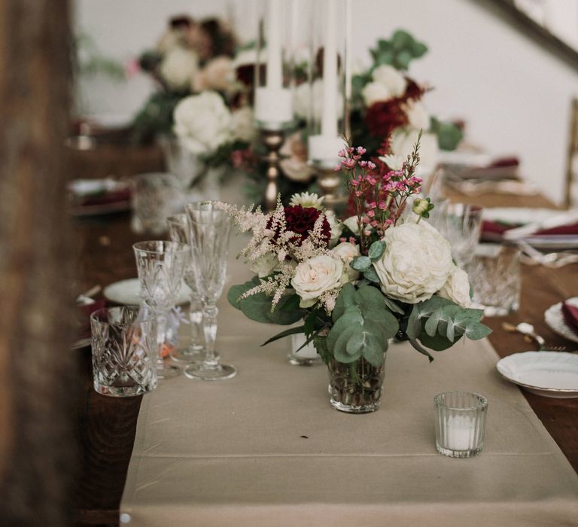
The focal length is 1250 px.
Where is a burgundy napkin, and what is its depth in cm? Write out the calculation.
Position in the image: (107, 197)
Edges: (81, 202), (129, 193)
Size in pixels = sqrt((129 - 81)**2 + (202 - 193)**2) = 49 px
Actual size ~ 9.7 cm
Depth = focal length * actual size / size in pixels = 1250 * 9.7 / 49 = 247.4 cm
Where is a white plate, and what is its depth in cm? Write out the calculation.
Position in the image: (134, 290)
Edges: (102, 291), (190, 293)
Size in pixels = sqrt((190 - 102)**2 + (293 - 291)**2) = 88 px
Actual size ~ 12.9 cm
Depth = focal length * actual size / size in pixels = 1250 * 12.9 / 88 = 183.2 cm
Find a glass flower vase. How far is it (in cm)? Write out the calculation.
Position in the image: (356, 385)
Edges: (329, 386), (382, 385)
Size in pixels = sqrt((382 - 329)**2 + (386 - 385)**2) = 53 px
Actual size ~ 6.1 cm
Depth = focal length * actual size / size in pixels = 1250 * 6.1 / 53 = 143.9 cm
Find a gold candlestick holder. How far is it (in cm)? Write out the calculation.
Position in the image: (272, 165)
Edges: (269, 211), (273, 129)
Size in pixels = sqrt((273 - 269)**2 + (211 - 129)**2) = 82 px
Actual size ~ 13.7 cm
Depth = focal length * actual size / size in pixels = 1250 * 13.7 / 82 = 208.8 cm
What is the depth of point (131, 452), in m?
1.354
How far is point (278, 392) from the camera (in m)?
1.504
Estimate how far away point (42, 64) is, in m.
1.030
